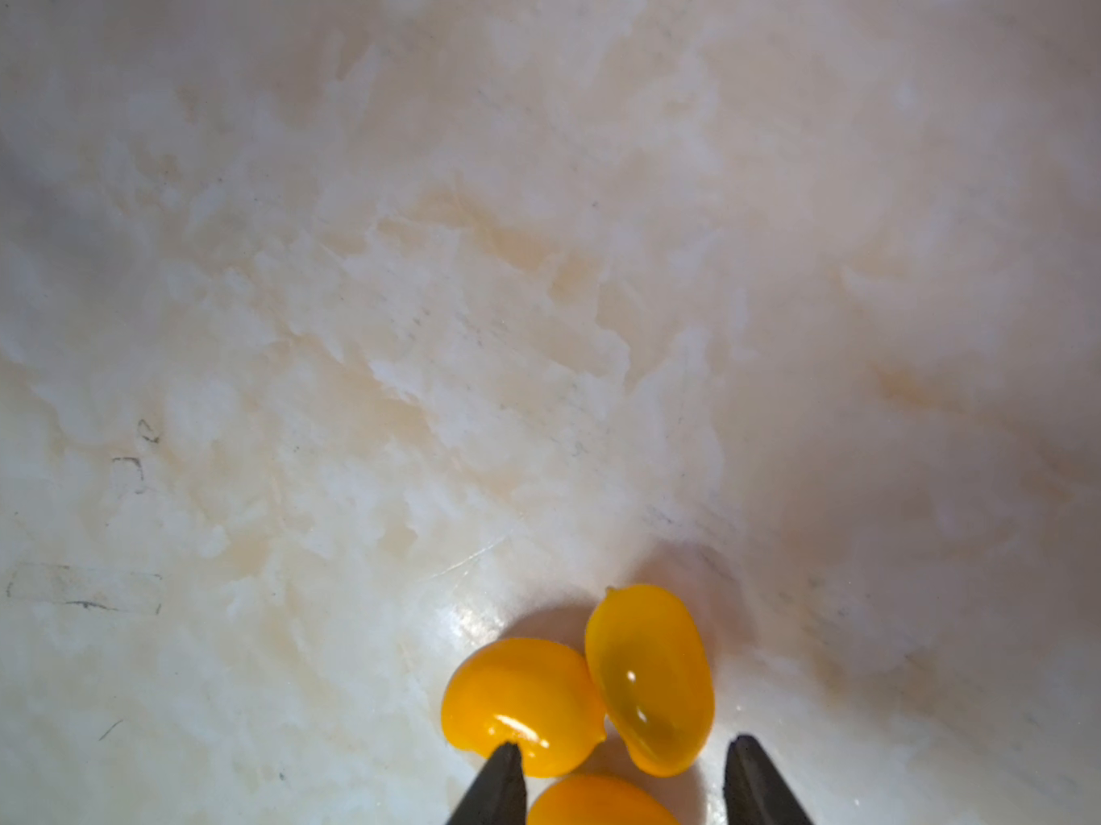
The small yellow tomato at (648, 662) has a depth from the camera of 11.0 centimeters.
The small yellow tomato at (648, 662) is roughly 2.3 centimeters across.
